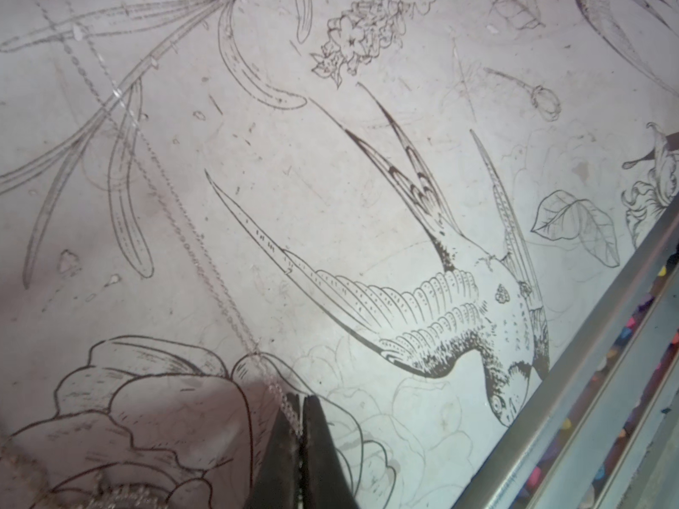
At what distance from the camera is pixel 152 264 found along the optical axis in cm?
8.9

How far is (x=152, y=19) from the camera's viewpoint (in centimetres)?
9.7

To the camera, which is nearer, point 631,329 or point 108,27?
point 108,27

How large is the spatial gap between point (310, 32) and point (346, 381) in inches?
5.46

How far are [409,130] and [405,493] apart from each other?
5.68 inches

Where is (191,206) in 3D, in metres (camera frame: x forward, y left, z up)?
(0.096, 0.054, 0.016)

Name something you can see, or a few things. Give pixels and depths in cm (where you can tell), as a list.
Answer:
- thin necklace chain [206,276]
- metal rail [590,363]: 16.6 cm

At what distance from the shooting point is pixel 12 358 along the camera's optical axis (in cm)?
7.2

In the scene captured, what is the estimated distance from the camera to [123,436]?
8.2 centimetres

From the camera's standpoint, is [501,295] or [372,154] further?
[501,295]

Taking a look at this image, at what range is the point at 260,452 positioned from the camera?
9.7cm

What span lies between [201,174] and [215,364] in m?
0.06

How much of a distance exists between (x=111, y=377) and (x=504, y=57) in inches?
9.09

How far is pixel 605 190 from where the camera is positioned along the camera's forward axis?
190mm

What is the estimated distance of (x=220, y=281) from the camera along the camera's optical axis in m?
0.10

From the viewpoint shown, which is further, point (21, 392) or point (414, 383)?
point (414, 383)

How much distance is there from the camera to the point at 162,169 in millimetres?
94

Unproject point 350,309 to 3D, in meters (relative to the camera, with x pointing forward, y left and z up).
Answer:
(0.117, -0.003, -0.021)
